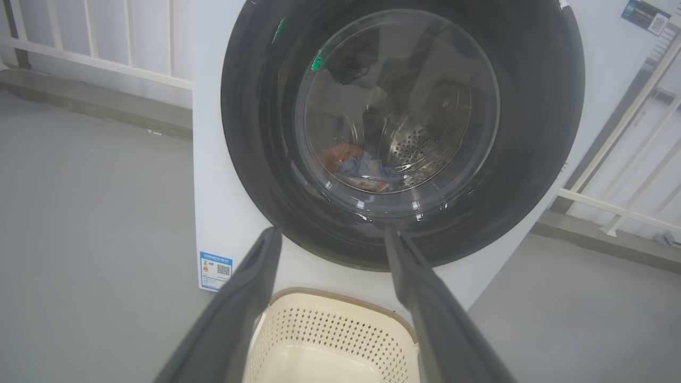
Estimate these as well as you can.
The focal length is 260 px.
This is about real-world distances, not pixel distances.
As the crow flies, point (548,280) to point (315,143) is 40.0 inches.
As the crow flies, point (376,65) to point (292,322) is 18.6 inches.
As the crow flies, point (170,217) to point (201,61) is 21.8 inches.
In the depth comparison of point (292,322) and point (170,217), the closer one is point (292,322).
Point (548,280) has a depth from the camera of 35.4 inches.
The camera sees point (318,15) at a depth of 11.9 inches.
